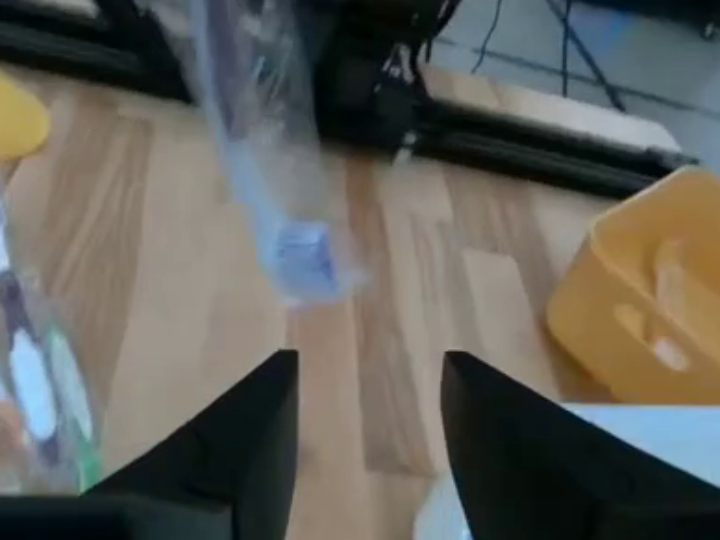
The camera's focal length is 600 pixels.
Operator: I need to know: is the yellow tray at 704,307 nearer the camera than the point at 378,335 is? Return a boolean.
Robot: false
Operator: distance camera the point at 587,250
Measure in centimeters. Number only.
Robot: 37.1
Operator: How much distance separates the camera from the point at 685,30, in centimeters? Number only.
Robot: 448.1
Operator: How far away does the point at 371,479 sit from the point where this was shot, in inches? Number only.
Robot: 11.9
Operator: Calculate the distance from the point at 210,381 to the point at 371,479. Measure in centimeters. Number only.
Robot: 9.7
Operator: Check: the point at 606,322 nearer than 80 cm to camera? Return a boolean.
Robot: true
